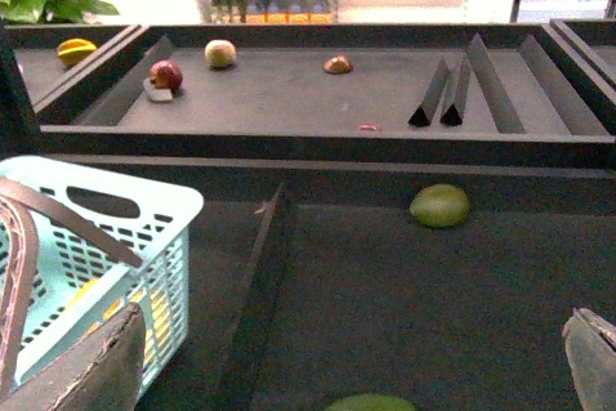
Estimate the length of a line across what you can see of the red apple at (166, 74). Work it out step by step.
True size: about 7.8 cm
Edge pixels: (150, 71), (182, 78)
Apparent size = sqrt((182 - 150)^2 + (78 - 71)^2) = 33 px
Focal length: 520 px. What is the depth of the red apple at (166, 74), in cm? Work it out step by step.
Distance = focal length * true size / apparent size = 520 * 7.8 / 33 = 122.9 cm
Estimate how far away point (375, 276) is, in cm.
72.8
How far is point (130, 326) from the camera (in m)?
0.091
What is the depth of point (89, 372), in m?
0.078
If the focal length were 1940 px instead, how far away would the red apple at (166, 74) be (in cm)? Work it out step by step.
Distance = focal length * true size / apparent size = 1940 * 7.8 / 33 = 458.5 cm
